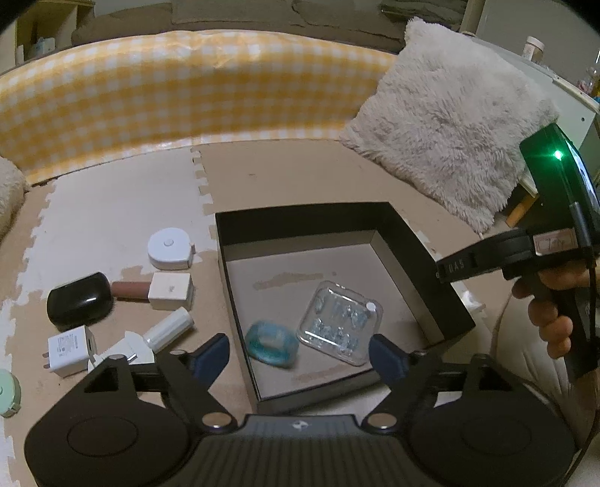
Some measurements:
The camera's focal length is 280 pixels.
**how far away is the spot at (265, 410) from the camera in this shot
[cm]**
About 17.4 centimetres

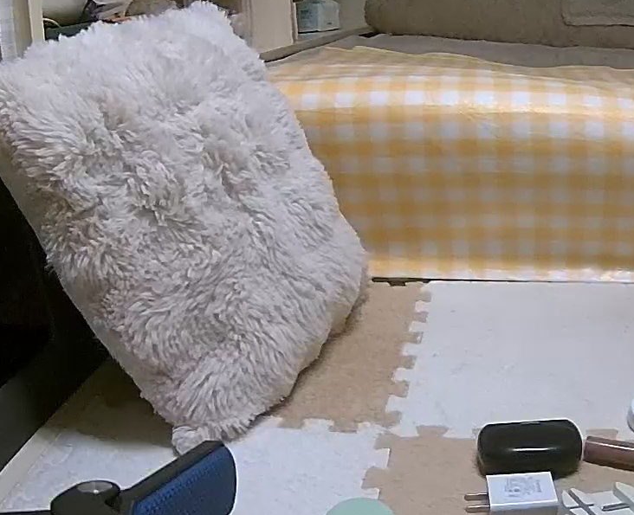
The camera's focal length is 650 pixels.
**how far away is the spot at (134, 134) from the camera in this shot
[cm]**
About 48.6 centimetres

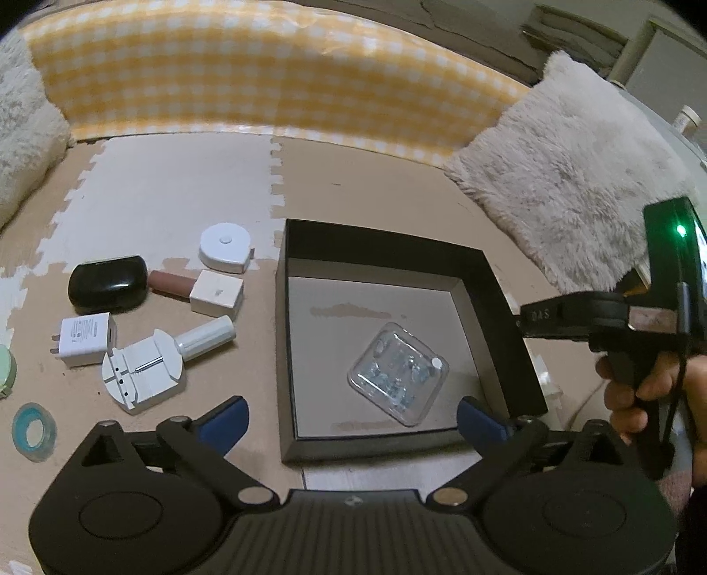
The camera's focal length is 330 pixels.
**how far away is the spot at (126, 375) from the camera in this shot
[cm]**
About 18.9 centimetres

